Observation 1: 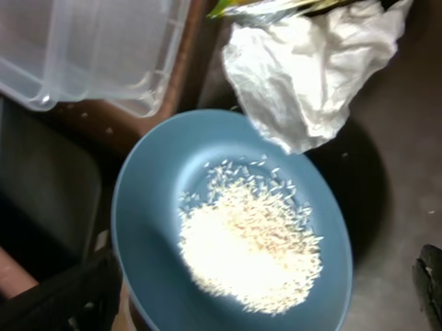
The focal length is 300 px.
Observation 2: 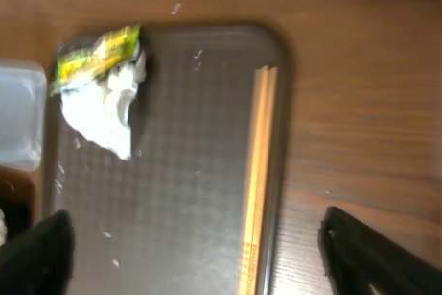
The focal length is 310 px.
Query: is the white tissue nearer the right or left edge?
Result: left
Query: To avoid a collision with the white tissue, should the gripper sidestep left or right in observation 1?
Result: left
